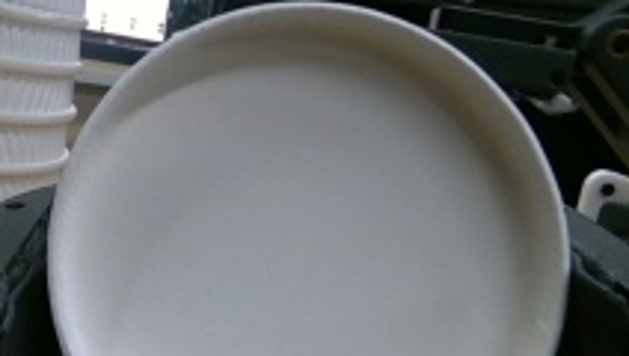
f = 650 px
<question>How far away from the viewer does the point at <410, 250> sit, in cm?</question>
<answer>about 8.8 cm</answer>
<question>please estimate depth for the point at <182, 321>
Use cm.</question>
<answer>about 8.3 cm</answer>
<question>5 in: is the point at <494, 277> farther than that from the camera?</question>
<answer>no</answer>
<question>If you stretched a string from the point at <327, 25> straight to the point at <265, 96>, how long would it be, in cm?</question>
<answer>about 1.2 cm</answer>
